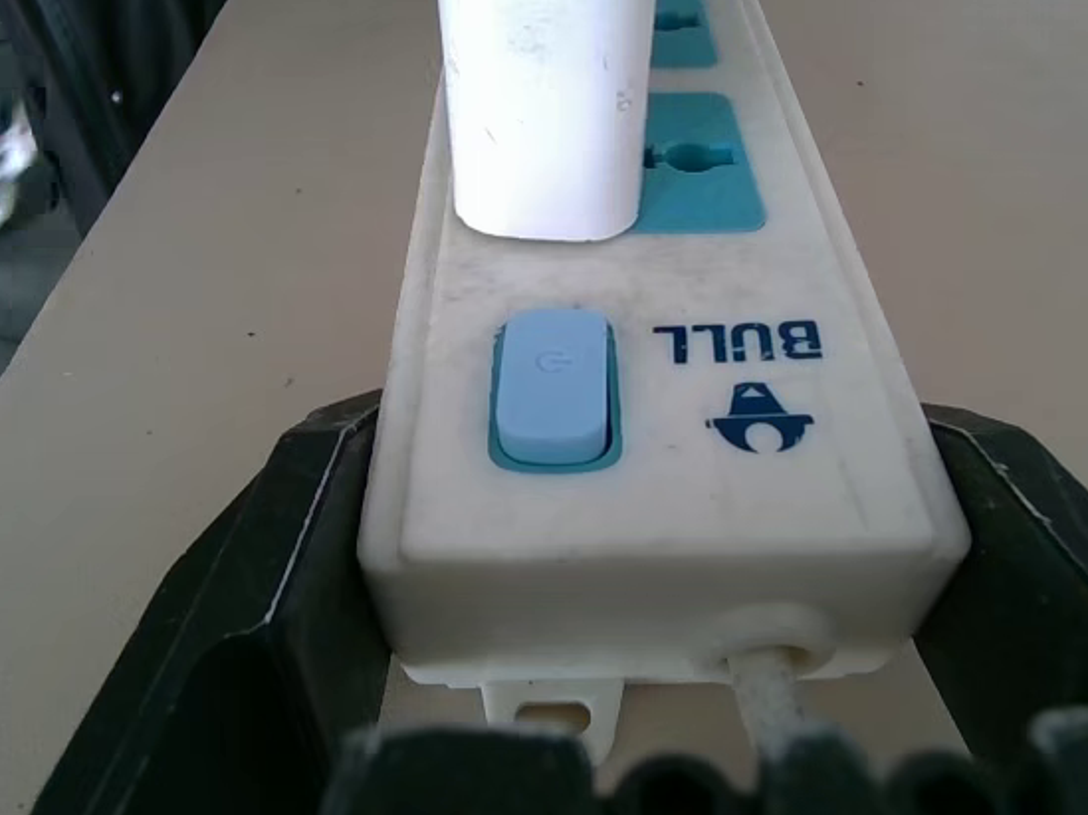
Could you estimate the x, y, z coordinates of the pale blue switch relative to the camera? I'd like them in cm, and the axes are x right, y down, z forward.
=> -0.2, 0.4, 7.8
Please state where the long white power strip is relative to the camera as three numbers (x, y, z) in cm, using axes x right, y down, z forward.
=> 0.7, 1.2, 7.6
